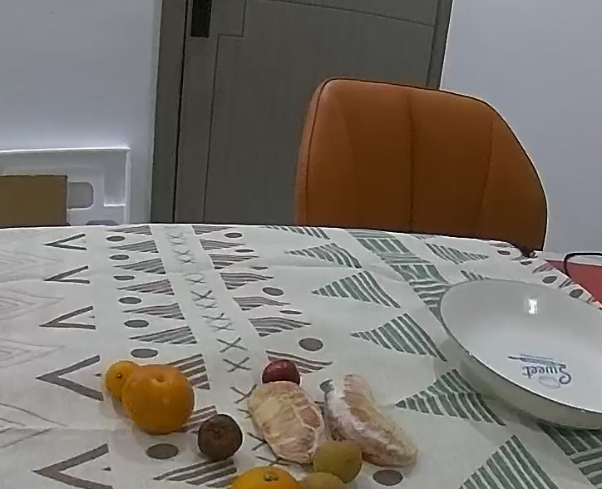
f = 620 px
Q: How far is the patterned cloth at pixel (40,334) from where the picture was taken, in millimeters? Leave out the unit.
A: 424
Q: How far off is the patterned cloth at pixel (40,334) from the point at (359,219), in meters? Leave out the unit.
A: 0.596
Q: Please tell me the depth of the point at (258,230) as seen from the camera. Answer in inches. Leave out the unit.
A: 26.9
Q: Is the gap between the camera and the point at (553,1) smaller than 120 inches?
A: Yes.
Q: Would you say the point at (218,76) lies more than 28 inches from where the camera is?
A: Yes.
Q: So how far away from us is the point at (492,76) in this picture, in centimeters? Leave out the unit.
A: 167.8
